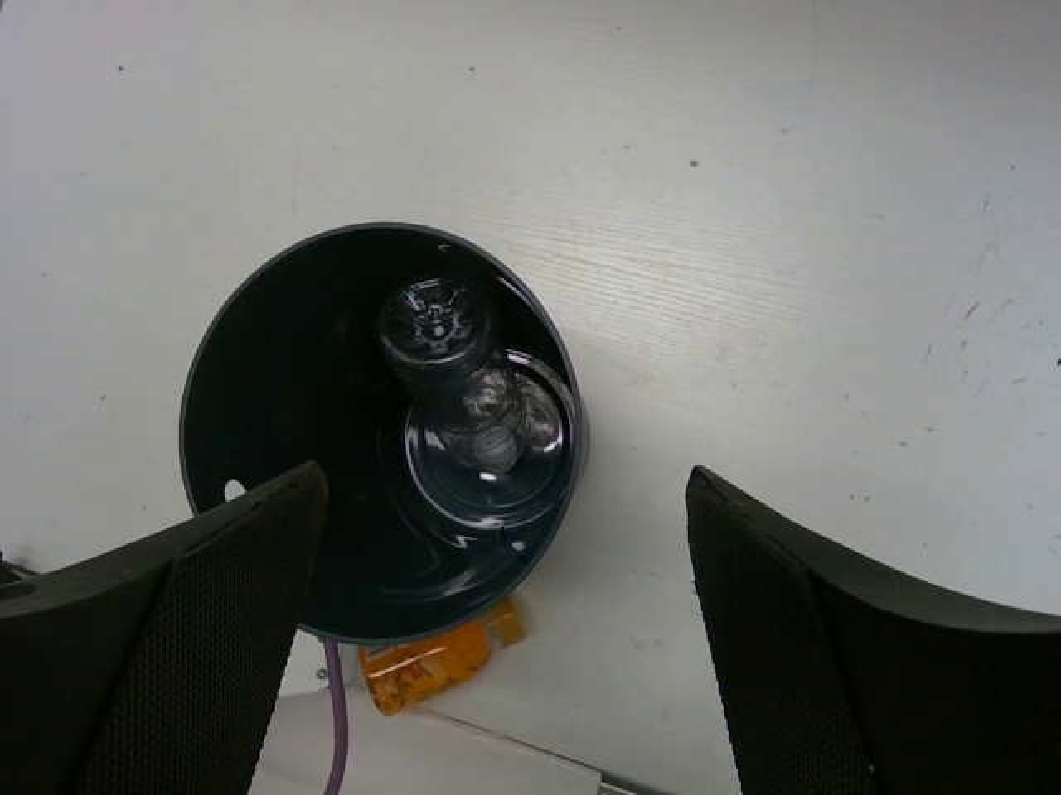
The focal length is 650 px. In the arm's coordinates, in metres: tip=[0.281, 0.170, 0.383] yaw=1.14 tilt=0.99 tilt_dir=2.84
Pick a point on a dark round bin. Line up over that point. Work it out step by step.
Dark round bin: at (292, 385)
Where the gripper would land: (613, 472)
Error right in the picture ≈ -0.172 m
Error up in the picture ≈ 0.050 m
Picture right, in the arm's axes = (cos(yaw), sin(yaw)) = (cos(1.14), sin(1.14)) = (0.418, 0.909)
Picture up, in the arm's axes = (-sin(yaw), cos(yaw)) = (-0.909, 0.418)
Move = error right × picture right + error up × picture up = -0.172 × (0.418, 0.909) + 0.050 × (-0.909, 0.418) = (-0.117, -0.135) m
New position = tip + move = (0.281, 0.170) + (-0.117, -0.135) = (0.164, 0.035) m
Length of the move = √((-0.117)² + (-0.135)²) = 0.179 m
Lined up to begin with (within 0.02 m)? 0.179 ≥ 0.02, so no
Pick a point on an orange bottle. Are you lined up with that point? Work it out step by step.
Orange bottle: at (406, 674)
Where the gripper would land: (613, 472)
Error right in the picture ≈ -0.143 m
Error up in the picture ≈ -0.145 m
Picture right, in the arm's axes = (cos(yaw), sin(yaw)) = (cos(1.14), sin(1.14)) = (0.418, 0.909)
Picture up, in the arm's axes = (-sin(yaw), cos(yaw)) = (-0.909, 0.418)
Move = error right × picture right + error up × picture up = -0.143 × (0.418, 0.909) + (-0.145) × (-0.909, 0.418) = (0.072, -0.191) m
New position = tip + move = (0.281, 0.170) + (0.072, -0.191) = (0.353, -0.021) m
Length of the move = √(0.072² + (-0.191)²) = 0.204 m
Lined up (within 0.02 m)? 0.204 ≥ 0.02, so no
